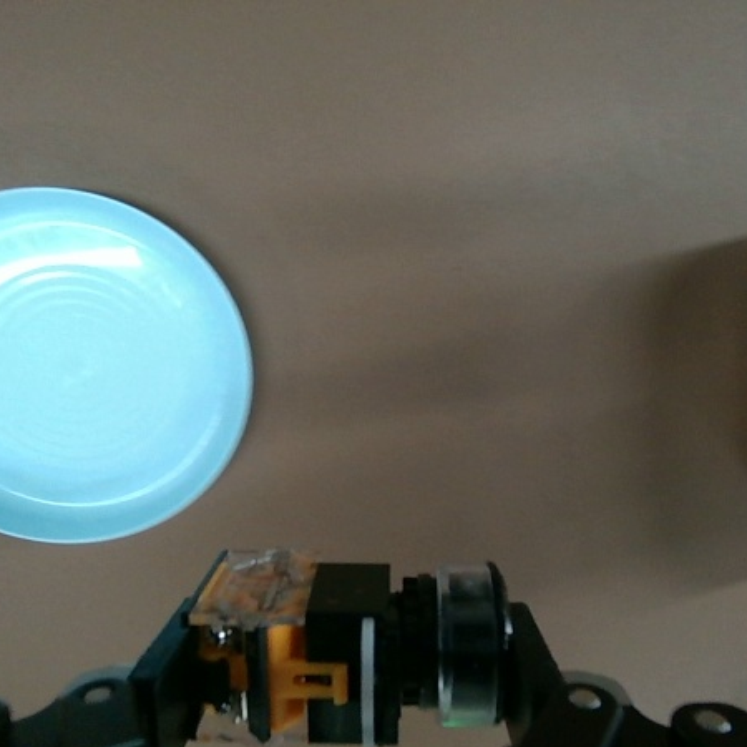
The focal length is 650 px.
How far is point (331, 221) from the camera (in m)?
0.356
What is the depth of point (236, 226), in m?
0.346
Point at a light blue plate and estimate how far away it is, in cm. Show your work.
Location: (55, 374)
Edges: (55, 190), (55, 541)
Size in the image = 541 − 190 = 351 px
Real size ≈ 18.4 cm
Depth = focal length × real size / size in the image = 650 × 18.4 / 351 = 34.1 cm
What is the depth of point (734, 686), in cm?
51.5
